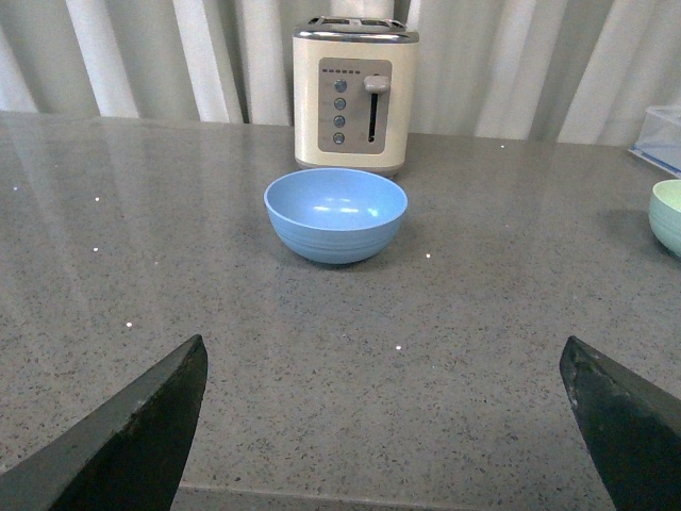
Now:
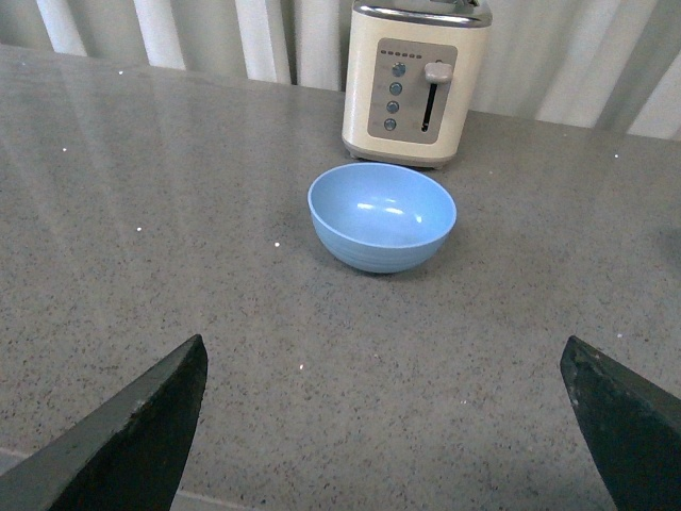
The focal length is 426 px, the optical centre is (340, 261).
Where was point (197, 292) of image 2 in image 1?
[158, 297]
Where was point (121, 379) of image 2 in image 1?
[79, 383]
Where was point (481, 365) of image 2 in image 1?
[448, 334]
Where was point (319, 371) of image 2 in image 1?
[288, 354]
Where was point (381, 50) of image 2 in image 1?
[322, 69]
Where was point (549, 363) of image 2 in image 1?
[513, 326]
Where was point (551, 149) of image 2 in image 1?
[491, 157]
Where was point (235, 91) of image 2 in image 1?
[189, 131]
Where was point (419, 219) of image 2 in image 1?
[374, 213]
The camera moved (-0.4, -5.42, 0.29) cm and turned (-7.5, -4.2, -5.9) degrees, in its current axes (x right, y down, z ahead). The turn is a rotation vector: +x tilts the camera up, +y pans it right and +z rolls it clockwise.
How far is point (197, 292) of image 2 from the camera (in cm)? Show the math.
In image 1: (158, 297)
Lens distortion: small
Without the rotation = (158, 297) rotated by (7.5, 4.2, 5.9) degrees = (194, 224)
Parallax in y = 224 - 292 = -68 px
Pixels from centre = 224 - 261 = -37 px
Depth = (focal length × move down - pixels from centre × move ahead) / parallax = (426 × (-5.42) - (-37) × 0.29) / (-68) = (-2308.92 - (-10.73)) / (-68) = -2298.19 / (-68) = 33.8 cm
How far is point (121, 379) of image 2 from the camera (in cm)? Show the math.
In image 1: (79, 383)
Lens distortion: small
Without the rotation = (79, 383) rotated by (7.5, 4.2, 5.9) degrees = (118, 297)
Parallax in y = 297 - 379 = -82 px
Pixels from centre = 297 - 261 = 36 px
Depth = (focal length × move down - pixels from centre × move ahead) / parallax = (426 × (-5.42) - 36 × 0.29) / (-82) = (-2308.92 - 10.44) / (-82) = -2319.36 / (-82) = 28.3 cm
